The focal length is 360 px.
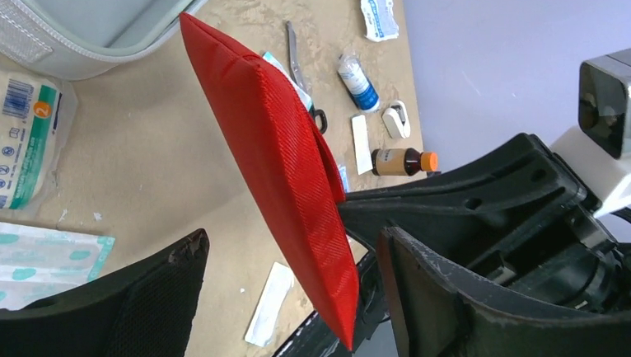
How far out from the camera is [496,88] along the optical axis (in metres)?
0.68

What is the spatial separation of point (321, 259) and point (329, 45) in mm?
385

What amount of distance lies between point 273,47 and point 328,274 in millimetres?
300

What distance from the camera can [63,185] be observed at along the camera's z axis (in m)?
0.24

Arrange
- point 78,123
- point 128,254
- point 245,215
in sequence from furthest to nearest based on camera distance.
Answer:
1. point 245,215
2. point 128,254
3. point 78,123

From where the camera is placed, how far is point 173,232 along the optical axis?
30.9cm

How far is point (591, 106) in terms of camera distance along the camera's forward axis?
175 millimetres

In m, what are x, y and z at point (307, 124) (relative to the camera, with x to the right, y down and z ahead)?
(-0.003, -0.022, 0.142)

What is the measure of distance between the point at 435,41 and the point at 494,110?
181mm

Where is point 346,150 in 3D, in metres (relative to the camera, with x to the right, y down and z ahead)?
(0.045, -0.041, 0.521)

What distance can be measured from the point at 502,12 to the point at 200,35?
25.87 inches

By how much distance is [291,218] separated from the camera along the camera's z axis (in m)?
0.16

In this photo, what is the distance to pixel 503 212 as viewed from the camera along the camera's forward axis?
0.592 feet

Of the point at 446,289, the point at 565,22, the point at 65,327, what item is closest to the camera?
the point at 65,327

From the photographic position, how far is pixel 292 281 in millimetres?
434

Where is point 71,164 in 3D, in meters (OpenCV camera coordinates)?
(-0.172, -0.010, 0.247)

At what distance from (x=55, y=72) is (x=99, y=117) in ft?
0.15

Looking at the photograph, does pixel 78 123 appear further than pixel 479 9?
No

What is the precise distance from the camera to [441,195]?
0.19m

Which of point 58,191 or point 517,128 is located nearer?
point 58,191

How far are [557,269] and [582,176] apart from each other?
49mm

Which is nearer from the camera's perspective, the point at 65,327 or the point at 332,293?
the point at 65,327

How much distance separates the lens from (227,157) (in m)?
0.35
